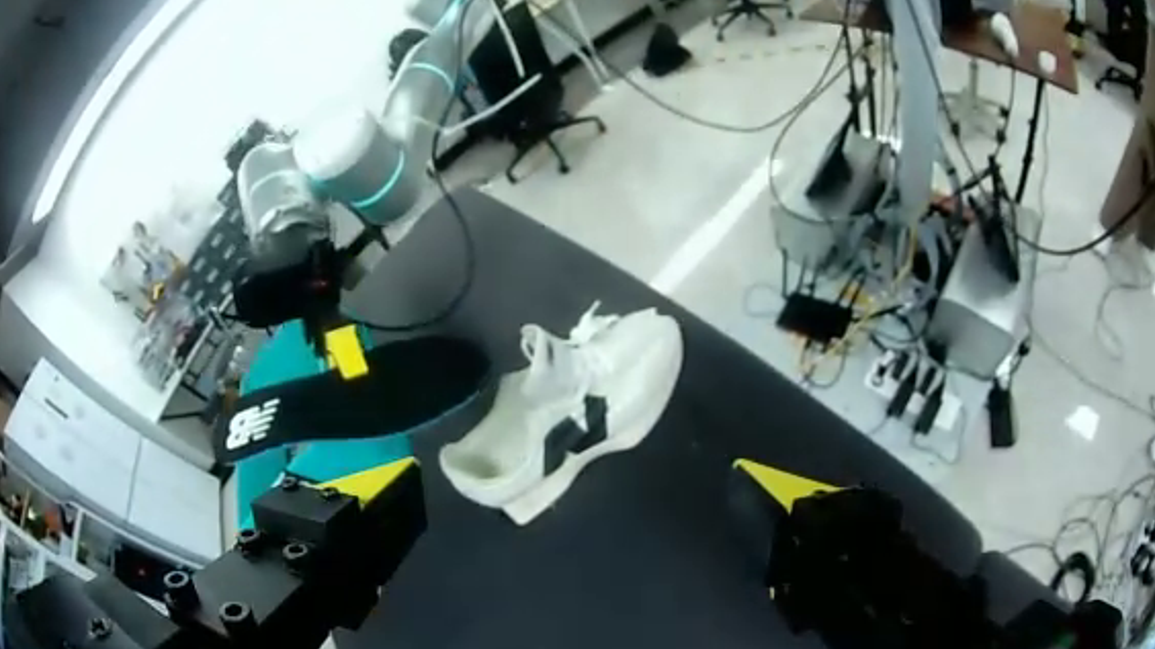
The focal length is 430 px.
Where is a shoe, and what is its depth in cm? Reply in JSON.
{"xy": [562, 412], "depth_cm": 39.9}
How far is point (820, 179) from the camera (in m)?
0.993
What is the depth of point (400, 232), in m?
2.970
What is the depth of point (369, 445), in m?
0.500
